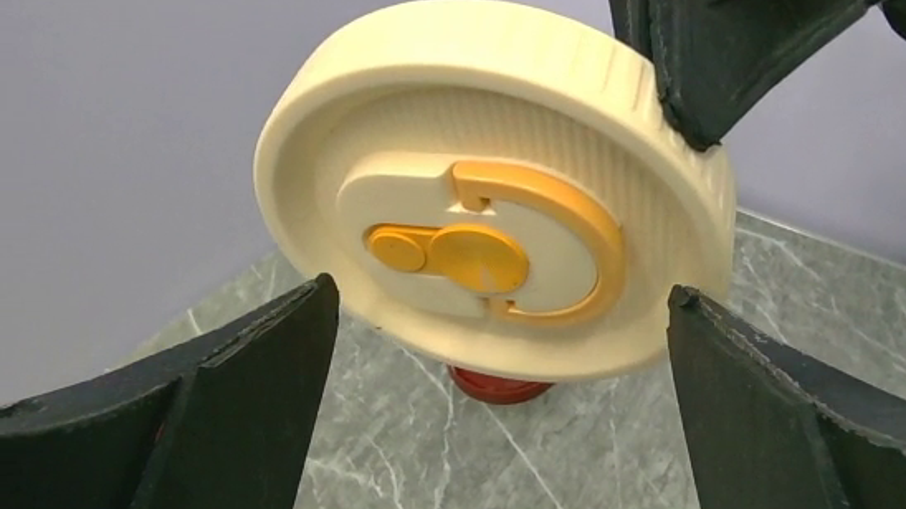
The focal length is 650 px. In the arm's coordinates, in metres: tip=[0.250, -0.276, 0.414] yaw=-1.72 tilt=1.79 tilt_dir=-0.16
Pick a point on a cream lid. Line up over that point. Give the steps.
Cream lid: pixel (496, 232)
Spot straight below the gripper: (501, 297)
Error right in the picture: about 0.000 m
Error up in the picture: about 0.005 m
Picture right, in the arm's axes = (cos(yaw), sin(yaw)) = (cos(-1.72), sin(-1.72)) = (-0.149, -0.989)
Picture up, in the arm's axes = (-sin(yaw), cos(yaw)) = (0.989, -0.149)
Move = error right * picture right + error up * picture up = 0.000 * (-0.149, -0.989) + 0.005 * (0.989, -0.149) = (0.005, -0.001) m
Target = tip + move = (0.250, -0.276) + (0.005, -0.001) = (0.255, -0.277) m
Distance to move = sqrt(0.005^2 + (-0.001)^2) = 0.005 m
Lined up to begin with (within 0.02 m)? 0.005 < 0.02, so yes
